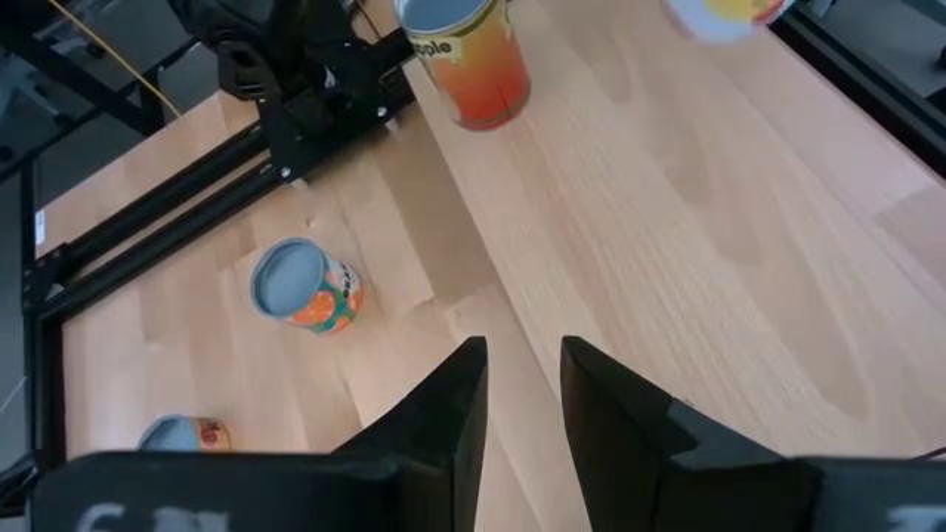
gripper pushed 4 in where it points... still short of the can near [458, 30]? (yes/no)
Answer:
Yes.
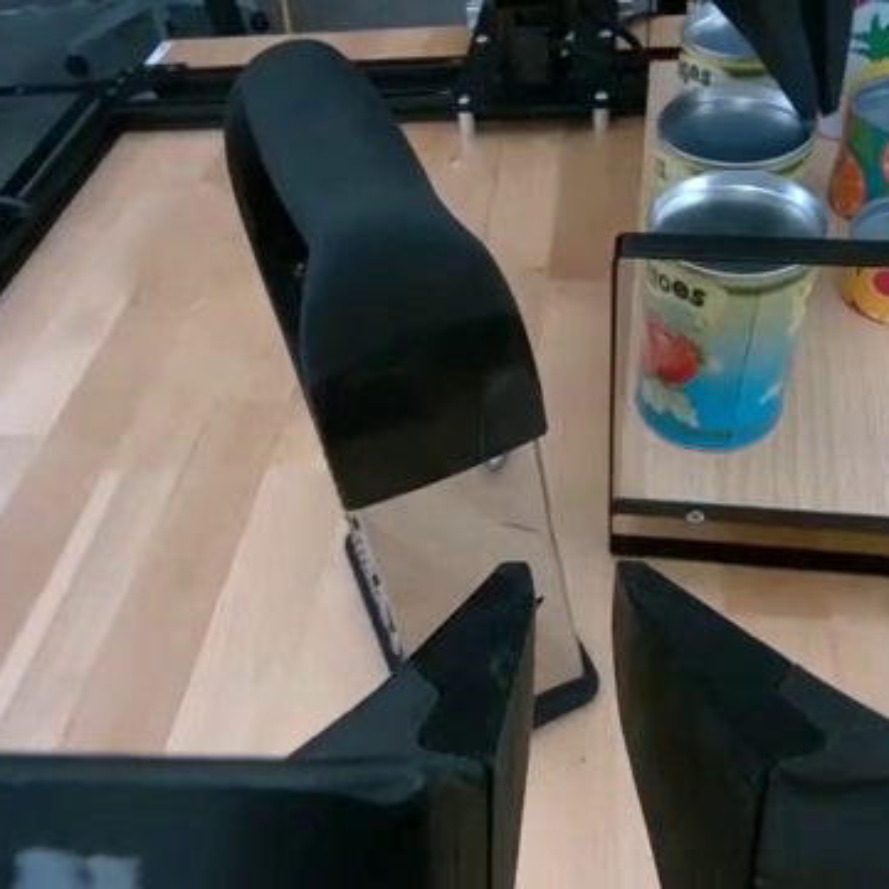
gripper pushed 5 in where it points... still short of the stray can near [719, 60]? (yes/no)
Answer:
Yes.
